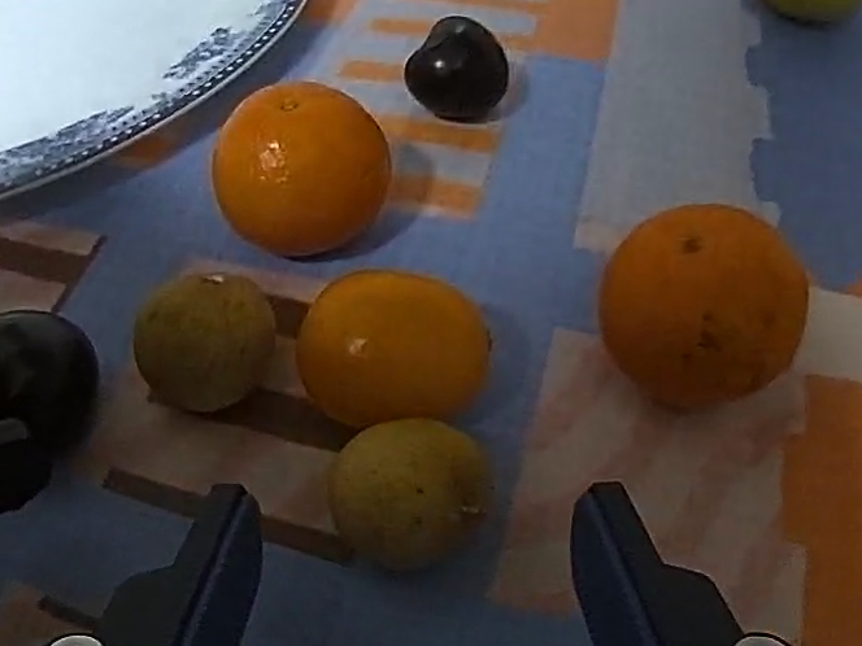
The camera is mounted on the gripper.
Input: In the camera image, which way should you not move to go from the dark plum at [31, 369] toward the small yellow-brown fruit at [412, 492], left or right?
Output: Left.
Input: If the dark plum at [31, 369] is towed to the left on screen, is it being pulled toward the small yellow-brown fruit at [412, 492]?
Output: No.
